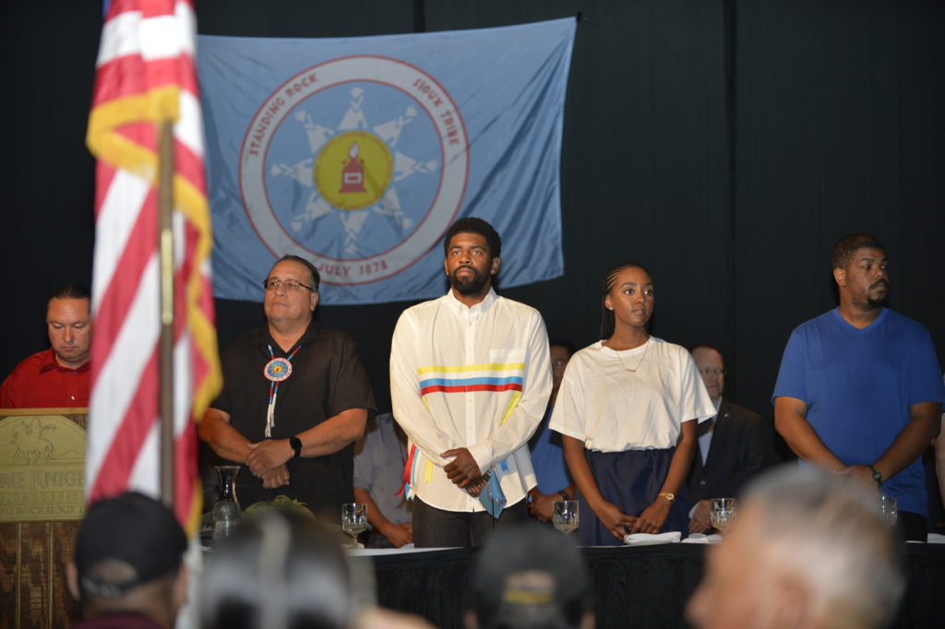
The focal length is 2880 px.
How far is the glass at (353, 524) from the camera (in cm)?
965.0
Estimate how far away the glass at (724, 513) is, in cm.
965.0
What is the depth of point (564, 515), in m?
9.608
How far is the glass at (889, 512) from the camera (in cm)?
965.0
